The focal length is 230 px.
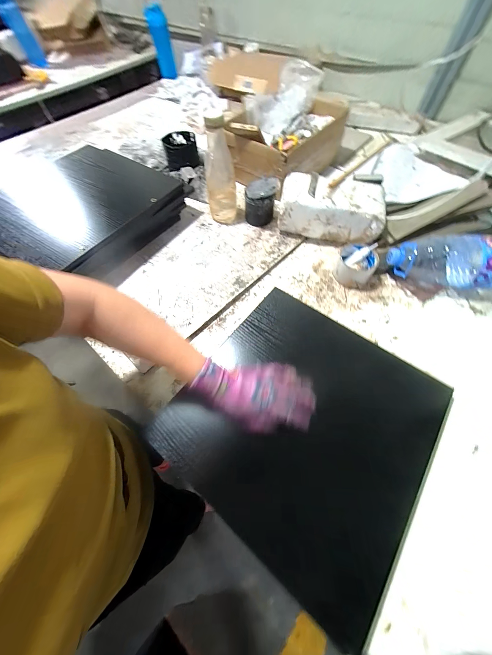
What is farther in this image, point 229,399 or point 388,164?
point 388,164

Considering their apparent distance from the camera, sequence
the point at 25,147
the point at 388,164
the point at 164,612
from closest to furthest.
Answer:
the point at 388,164 < the point at 164,612 < the point at 25,147

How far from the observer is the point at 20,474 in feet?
0.55

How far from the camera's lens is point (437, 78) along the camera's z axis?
2.580ft

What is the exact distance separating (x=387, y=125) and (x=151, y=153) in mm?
891

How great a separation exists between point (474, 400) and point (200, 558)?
1.18m

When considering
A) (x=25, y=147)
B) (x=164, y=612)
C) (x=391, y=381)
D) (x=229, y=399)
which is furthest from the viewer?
(x=25, y=147)

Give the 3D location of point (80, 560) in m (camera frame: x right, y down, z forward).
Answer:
(-0.136, 0.191, 0.190)

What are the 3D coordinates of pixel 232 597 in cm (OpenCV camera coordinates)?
(-5.4, 105.1, 90.0)

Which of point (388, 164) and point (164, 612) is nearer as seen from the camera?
point (388, 164)

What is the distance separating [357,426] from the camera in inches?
18.04

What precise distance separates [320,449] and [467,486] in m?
0.22

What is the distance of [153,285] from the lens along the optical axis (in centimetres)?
54.8

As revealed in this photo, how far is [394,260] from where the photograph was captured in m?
0.51

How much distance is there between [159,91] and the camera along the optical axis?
4.097ft

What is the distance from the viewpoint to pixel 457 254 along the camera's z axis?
49.1 cm

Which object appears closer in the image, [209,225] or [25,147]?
[209,225]

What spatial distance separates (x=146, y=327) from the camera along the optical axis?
320 millimetres

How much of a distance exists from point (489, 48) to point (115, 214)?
1181 mm

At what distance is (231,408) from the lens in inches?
13.62

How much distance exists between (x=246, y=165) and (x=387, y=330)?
0.61 meters

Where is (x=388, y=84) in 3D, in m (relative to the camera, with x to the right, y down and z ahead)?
(0.564, -0.962, 0.918)

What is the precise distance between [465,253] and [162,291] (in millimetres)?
657
